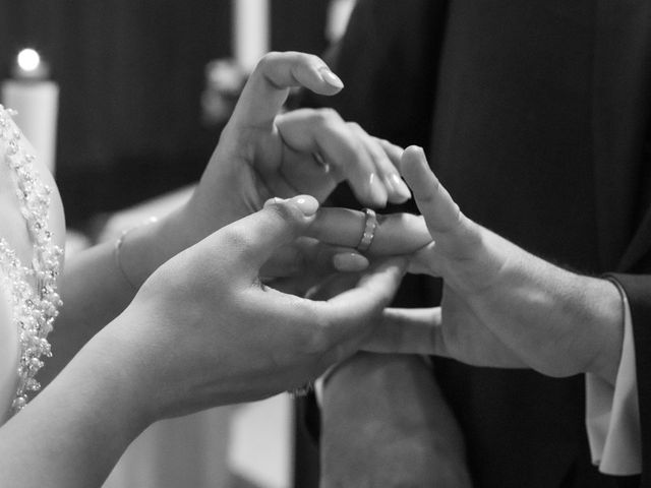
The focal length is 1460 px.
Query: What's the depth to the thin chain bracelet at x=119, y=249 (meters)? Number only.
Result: 0.807
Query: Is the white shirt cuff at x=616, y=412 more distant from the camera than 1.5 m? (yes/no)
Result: no
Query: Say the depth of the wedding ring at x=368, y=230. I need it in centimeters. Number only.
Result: 75.4
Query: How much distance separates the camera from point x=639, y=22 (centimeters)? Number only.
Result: 77.6
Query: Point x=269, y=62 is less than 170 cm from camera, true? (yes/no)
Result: yes
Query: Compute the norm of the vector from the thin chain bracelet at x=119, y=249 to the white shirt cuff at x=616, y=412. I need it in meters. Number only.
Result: 0.282
